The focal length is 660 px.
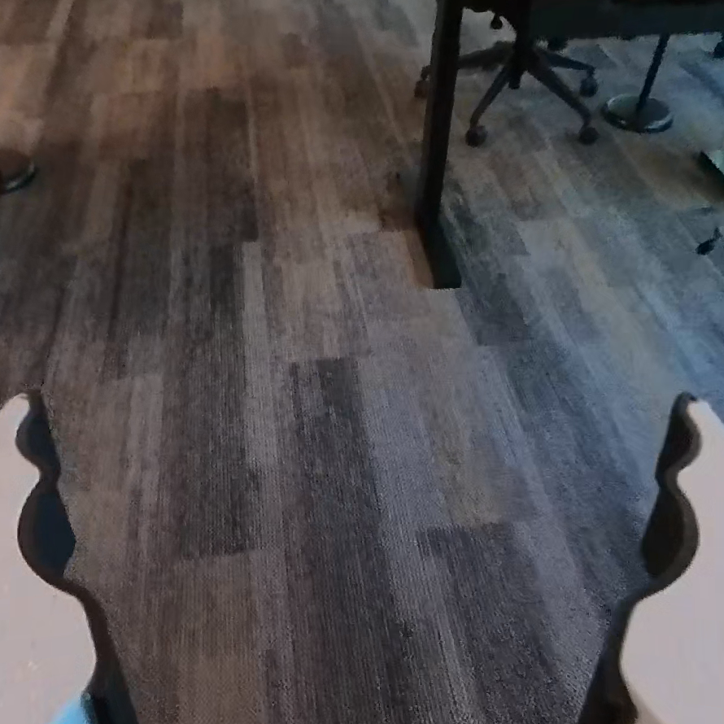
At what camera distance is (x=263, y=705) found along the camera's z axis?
1.017m

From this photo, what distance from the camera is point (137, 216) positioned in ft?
6.599

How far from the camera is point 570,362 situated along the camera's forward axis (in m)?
1.607

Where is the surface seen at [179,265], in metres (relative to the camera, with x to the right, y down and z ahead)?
(-0.507, -0.253, 1.844)

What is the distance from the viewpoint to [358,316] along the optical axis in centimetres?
171.0

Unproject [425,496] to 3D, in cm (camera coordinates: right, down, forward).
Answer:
(12.7, 28.2, 131.9)

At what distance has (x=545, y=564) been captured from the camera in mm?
1211

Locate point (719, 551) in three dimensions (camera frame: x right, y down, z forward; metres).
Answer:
(0.047, 0.025, 0.084)

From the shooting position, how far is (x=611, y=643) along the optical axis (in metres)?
0.071

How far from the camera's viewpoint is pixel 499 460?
1.385m

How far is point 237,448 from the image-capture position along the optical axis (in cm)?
139.7

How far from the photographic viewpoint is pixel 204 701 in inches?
40.08
